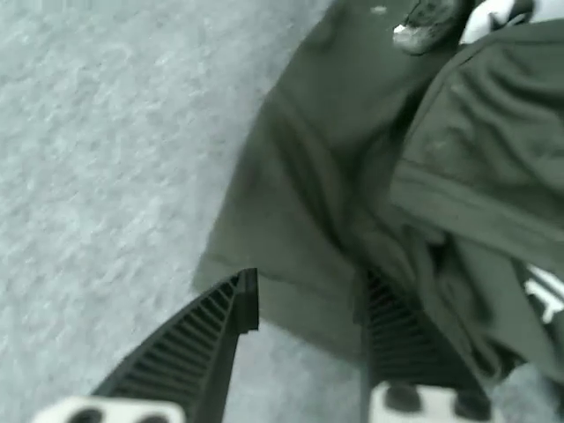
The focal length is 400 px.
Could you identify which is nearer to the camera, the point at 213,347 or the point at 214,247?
the point at 213,347

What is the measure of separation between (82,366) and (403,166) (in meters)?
0.173

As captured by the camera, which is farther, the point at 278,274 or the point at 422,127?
the point at 278,274

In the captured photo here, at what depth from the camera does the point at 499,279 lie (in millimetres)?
124

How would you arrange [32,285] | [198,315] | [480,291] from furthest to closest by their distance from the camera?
[32,285]
[480,291]
[198,315]

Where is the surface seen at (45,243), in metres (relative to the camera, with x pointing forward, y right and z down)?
(0.200, -0.118, 0.016)

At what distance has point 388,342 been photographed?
9.5cm

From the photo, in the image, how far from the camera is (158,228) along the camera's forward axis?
191 mm

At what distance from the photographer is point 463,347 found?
133mm

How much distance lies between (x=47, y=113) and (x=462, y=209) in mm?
200

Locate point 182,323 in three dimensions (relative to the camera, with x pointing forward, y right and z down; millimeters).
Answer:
(101, -25, 28)

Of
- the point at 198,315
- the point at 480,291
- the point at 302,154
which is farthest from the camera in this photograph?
the point at 302,154

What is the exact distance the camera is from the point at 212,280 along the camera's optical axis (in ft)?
0.606

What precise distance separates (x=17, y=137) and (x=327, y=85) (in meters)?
0.161

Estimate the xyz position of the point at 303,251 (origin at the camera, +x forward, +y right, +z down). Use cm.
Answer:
(16.7, 0.9, 1.6)

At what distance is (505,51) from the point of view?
0.137 m

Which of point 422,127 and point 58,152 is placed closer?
point 422,127

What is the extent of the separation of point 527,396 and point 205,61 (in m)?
0.205

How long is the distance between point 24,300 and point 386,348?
0.614 feet

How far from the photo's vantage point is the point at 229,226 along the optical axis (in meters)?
0.185

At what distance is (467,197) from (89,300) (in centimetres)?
17.3

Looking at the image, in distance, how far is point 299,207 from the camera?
168 mm

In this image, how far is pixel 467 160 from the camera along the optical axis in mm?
131
